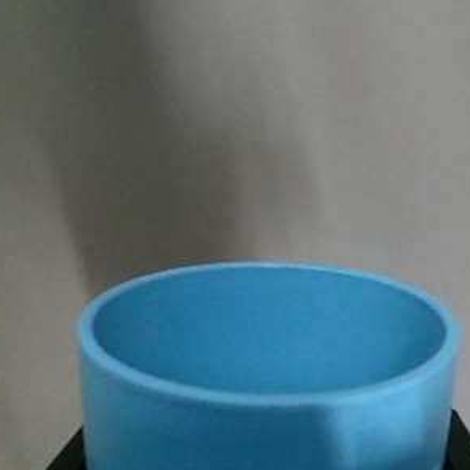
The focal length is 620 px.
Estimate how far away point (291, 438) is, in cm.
9.8
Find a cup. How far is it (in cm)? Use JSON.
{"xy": [267, 400], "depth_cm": 9.8}
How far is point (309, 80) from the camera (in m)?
0.26
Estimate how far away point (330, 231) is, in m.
0.27
